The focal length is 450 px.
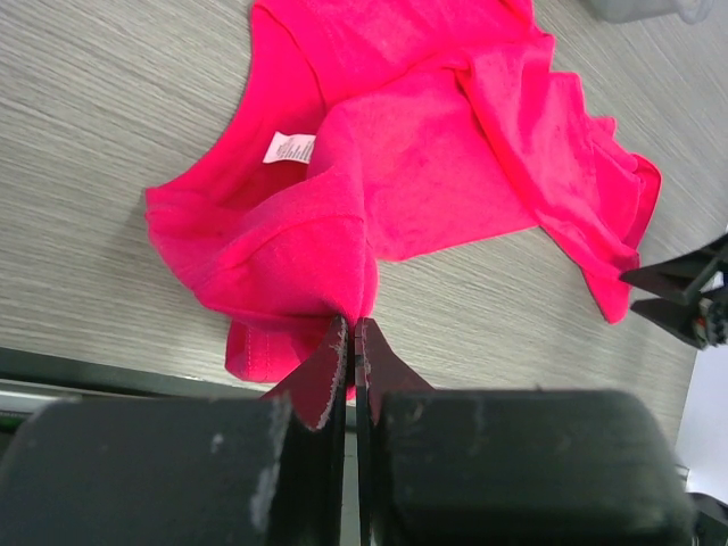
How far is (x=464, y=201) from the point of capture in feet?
1.259

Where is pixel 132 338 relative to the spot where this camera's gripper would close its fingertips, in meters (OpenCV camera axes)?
(-0.131, 0.018, 0.107)

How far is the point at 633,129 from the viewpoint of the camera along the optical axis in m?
0.535

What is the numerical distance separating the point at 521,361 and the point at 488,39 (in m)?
0.304

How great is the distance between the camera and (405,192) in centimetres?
34.9

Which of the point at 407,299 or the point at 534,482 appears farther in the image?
the point at 407,299

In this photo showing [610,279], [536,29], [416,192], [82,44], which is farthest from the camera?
[610,279]

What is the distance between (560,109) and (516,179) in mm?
88

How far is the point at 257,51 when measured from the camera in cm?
27.8

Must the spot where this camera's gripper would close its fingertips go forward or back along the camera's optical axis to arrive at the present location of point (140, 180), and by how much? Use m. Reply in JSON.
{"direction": "forward", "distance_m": 0.102}

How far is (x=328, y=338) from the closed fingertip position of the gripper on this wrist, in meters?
0.023

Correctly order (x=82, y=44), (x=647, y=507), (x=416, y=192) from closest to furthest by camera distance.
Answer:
(x=647, y=507), (x=82, y=44), (x=416, y=192)

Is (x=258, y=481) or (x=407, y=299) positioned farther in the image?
(x=407, y=299)

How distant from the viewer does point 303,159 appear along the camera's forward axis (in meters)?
0.292

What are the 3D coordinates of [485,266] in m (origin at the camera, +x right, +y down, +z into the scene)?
(0.111, -0.008, 0.414)

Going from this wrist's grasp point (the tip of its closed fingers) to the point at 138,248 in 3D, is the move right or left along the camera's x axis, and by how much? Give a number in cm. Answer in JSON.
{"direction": "left", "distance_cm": 12.6}

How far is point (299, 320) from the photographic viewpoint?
0.154 meters

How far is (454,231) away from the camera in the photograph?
384mm

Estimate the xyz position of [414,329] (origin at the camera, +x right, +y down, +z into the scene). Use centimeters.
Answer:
(4.1, 4.5, 37.3)

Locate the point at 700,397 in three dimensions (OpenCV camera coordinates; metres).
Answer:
(0.553, 0.202, 0.729)

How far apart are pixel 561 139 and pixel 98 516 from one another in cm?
47.4

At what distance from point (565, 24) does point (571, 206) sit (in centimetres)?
18.6

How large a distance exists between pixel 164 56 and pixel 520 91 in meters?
0.286

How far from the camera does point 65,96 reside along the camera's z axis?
0.750 feet

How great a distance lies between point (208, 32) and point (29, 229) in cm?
15.0

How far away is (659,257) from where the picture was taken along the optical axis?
60.1cm
